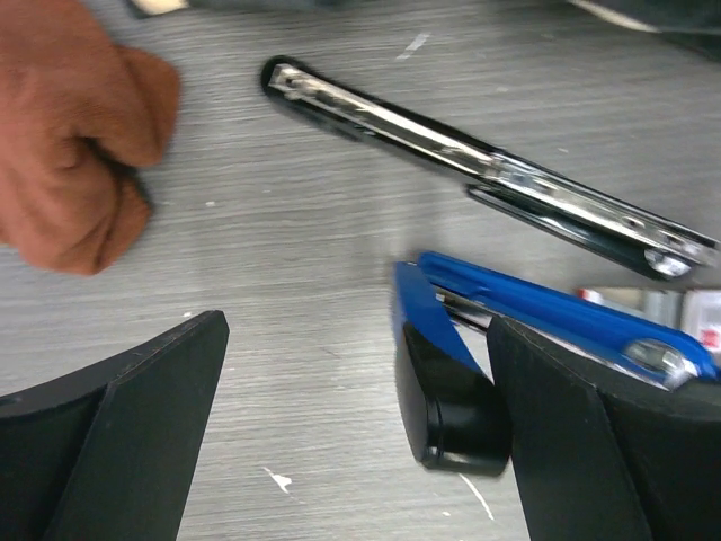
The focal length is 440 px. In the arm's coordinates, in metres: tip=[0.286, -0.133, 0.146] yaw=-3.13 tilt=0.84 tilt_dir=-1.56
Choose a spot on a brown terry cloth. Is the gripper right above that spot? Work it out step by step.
Brown terry cloth: pixel (83, 96)
Where the gripper would land: (356, 289)
Gap right in the picture ≈ -0.126 m
Gap up in the picture ≈ 0.093 m
Picture right, in the arm's axes = (cos(yaw), sin(yaw)) = (cos(-3.13), sin(-3.13)) = (-1.000, -0.012)
Picture up, in the arm's axes = (-sin(yaw), cos(yaw)) = (0.012, -1.000)
Move = gap right * picture right + gap up * picture up = -0.126 * (-1.000, -0.012) + 0.093 * (0.012, -1.000) = (0.127, -0.091) m
New position = tip + move = (0.286, -0.133) + (0.127, -0.091) = (0.413, -0.224) m
Length of the move = sqrt(0.127^2 + (-0.091)^2) = 0.156 m
Lined up (within 0.02 m)? 0.156 >= 0.02, so no
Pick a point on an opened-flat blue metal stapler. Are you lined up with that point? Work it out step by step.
Opened-flat blue metal stapler: pixel (456, 423)
Where the gripper would land: (356, 289)
Gap right in the picture ≈ 0.028 m
Gap up in the picture ≈ -0.022 m
Picture right, in the arm's axes = (cos(yaw), sin(yaw)) = (cos(-3.13), sin(-3.13)) = (-1.000, -0.012)
Picture up, in the arm's axes = (-sin(yaw), cos(yaw)) = (0.012, -1.000)
Move = gap right * picture right + gap up * picture up = 0.028 * (-1.000, -0.012) + (-0.022) * (0.012, -1.000) = (-0.028, 0.022) m
New position = tip + move = (0.286, -0.133) + (-0.028, 0.022) = (0.258, -0.111) m
Length of the move = sqrt((-0.028)^2 + 0.022^2) = 0.036 m
Lined up (within 0.02 m)? 0.036 >= 0.02, so no
